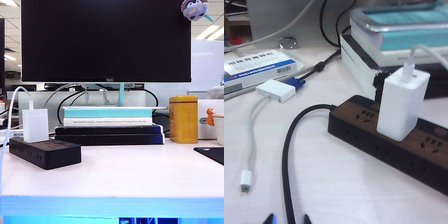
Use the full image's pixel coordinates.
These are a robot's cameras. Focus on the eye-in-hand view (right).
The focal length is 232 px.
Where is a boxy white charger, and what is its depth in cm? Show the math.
Pixel: (402, 105)
Edge pixels: (390, 138), (410, 68)
Size in the image = sqrt((410 - 390)^2 + (138 - 68)^2) = 73 px
True size ≈ 8.3 cm
Distance = focal length * true size / size in the image = 232 * 8.3 / 73 = 26.4 cm
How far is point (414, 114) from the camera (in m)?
0.263
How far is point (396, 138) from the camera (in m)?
0.269
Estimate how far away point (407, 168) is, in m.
0.266
